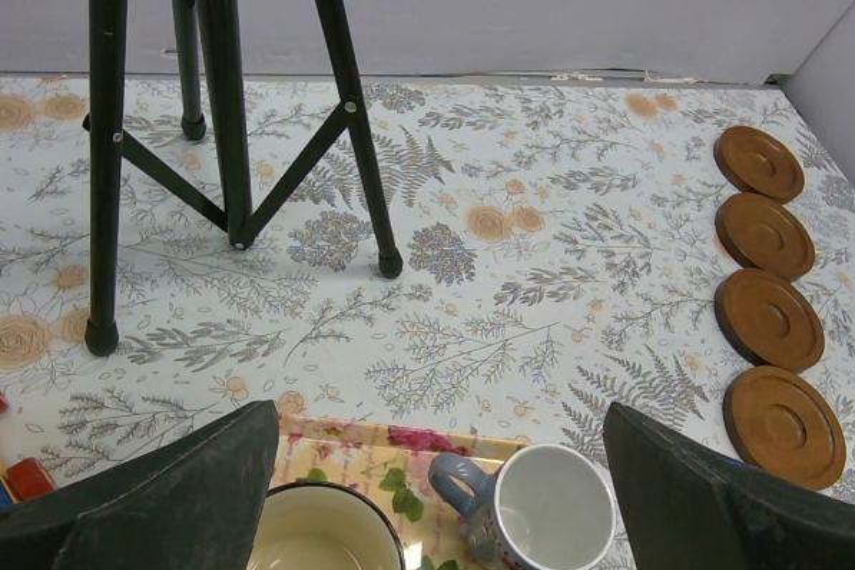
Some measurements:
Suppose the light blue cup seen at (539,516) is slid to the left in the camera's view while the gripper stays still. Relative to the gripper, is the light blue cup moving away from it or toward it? Toward it
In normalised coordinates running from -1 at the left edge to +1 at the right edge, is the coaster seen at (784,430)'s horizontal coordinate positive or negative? Positive
